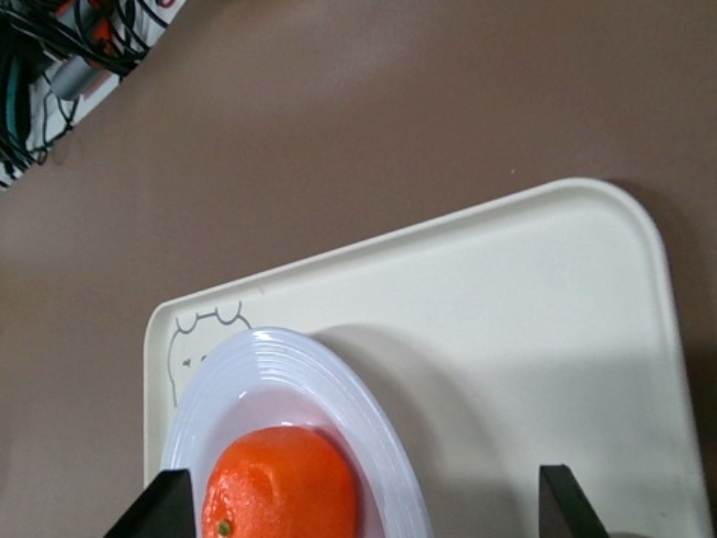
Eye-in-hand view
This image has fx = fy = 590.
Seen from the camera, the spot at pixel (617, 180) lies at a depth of 20.7 cm.
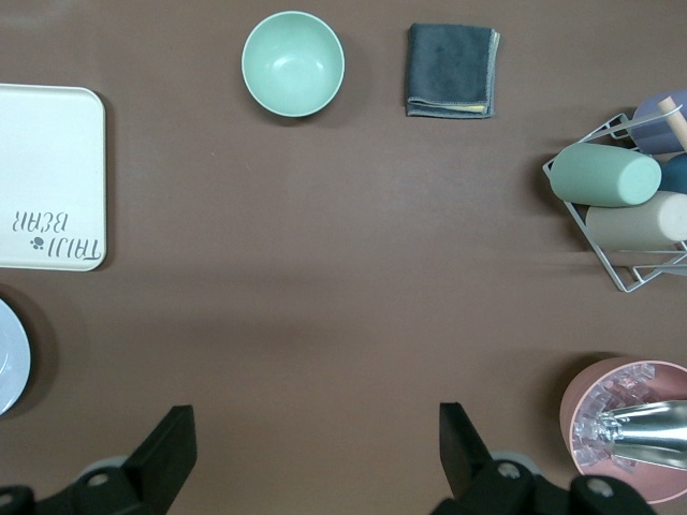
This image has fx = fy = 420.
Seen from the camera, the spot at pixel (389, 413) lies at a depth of 63.2 cm.
